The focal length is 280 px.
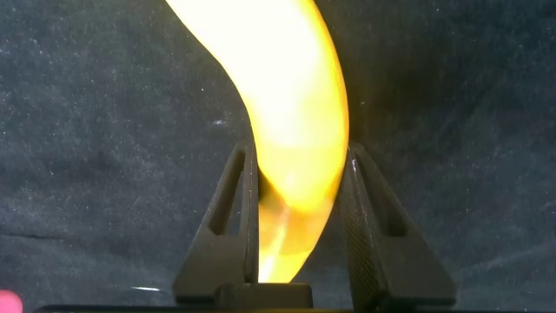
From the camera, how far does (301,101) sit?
9.5 centimetres

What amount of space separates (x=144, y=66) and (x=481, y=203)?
0.163 m

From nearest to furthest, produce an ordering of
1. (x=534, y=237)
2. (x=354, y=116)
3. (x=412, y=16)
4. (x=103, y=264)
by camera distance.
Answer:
(x=412, y=16), (x=354, y=116), (x=534, y=237), (x=103, y=264)

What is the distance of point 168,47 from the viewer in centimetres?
10.2

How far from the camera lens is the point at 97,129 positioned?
0.121 m

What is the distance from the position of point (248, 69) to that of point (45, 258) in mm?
176

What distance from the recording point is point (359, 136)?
119mm

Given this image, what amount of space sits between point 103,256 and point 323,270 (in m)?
0.132

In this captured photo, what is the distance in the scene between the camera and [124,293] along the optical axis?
18.7 cm

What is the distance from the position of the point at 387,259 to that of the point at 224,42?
0.081 metres

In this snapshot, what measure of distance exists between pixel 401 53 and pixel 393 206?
0.055 metres

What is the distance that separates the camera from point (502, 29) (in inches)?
3.74

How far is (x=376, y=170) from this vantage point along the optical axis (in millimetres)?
101

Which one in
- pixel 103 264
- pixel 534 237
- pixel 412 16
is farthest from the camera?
pixel 103 264

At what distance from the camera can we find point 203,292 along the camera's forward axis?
6.6cm

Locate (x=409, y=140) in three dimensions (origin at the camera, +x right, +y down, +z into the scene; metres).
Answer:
(0.057, -0.008, 0.119)

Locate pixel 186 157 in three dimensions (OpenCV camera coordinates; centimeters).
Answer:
(-4.1, -0.1, 12.8)

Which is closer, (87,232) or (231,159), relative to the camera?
(231,159)

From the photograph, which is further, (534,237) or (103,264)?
(103,264)

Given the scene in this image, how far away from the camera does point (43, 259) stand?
17.0 centimetres

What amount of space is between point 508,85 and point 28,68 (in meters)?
0.183

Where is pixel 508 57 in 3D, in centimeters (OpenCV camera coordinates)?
(8.3, -3.6, 10.0)

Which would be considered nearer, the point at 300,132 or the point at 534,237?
the point at 300,132
